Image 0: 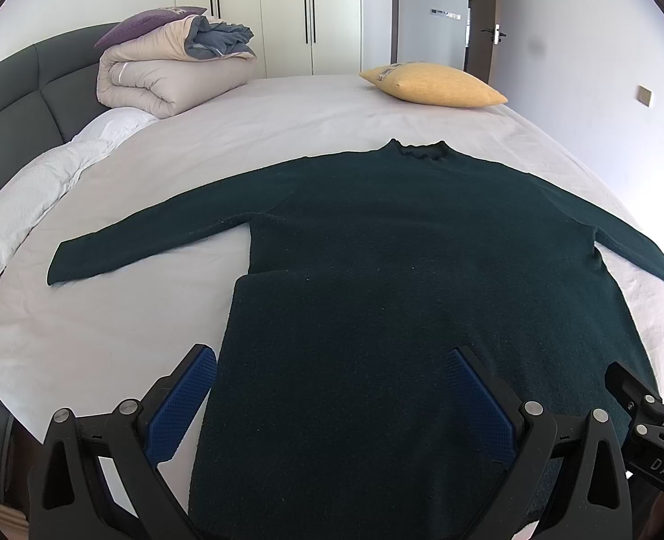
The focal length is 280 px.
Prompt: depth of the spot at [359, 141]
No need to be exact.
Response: About 23 inches.

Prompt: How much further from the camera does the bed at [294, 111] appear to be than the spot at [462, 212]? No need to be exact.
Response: It's 15 inches deeper.

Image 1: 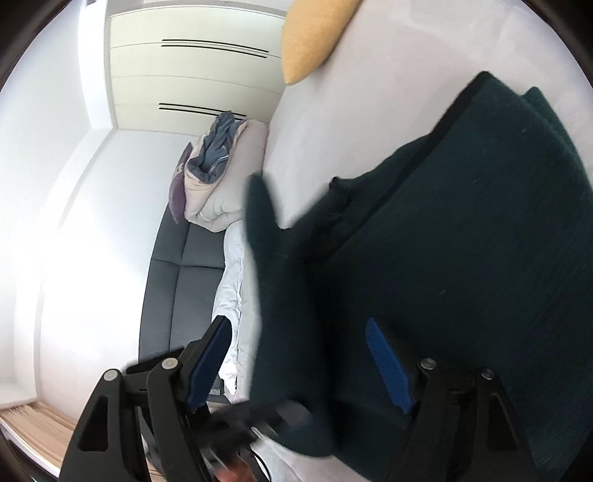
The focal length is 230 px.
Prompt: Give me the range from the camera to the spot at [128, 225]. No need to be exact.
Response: Roughly 64 inches.

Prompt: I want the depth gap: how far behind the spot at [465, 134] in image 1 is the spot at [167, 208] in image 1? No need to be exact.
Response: The spot at [167, 208] in image 1 sits 57 inches further back.

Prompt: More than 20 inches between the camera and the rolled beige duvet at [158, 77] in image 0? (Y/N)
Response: Y

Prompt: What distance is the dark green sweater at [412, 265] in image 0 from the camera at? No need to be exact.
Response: 13 inches, roughly.

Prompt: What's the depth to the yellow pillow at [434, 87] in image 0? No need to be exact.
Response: Around 29 inches.

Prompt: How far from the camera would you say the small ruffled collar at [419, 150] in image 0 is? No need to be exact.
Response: About 21 inches.

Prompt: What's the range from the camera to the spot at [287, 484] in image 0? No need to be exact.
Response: About 7 inches.

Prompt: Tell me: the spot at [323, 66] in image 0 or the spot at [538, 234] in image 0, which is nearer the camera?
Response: The spot at [538, 234] in image 0 is nearer.

